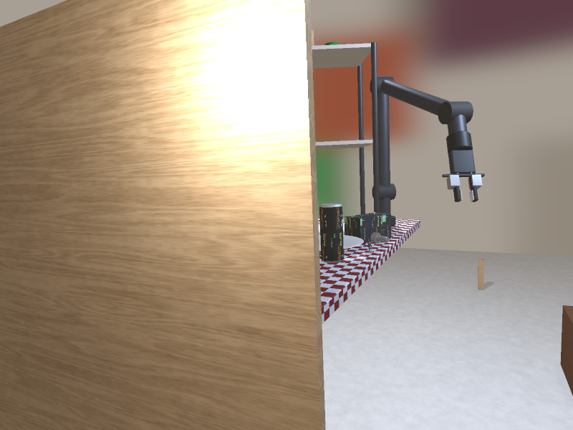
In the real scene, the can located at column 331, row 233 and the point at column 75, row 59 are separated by 0.622 m, point to point.
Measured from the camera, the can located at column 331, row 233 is 0.861 m away.
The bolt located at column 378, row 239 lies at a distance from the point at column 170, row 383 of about 0.644 m.
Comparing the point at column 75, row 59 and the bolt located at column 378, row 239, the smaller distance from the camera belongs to the point at column 75, row 59.
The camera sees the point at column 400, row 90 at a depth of 1.223 m.
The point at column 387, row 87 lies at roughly 1.285 m from the camera.
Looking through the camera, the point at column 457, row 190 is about 0.965 m away.
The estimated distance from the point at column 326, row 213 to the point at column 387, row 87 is 0.655 m.
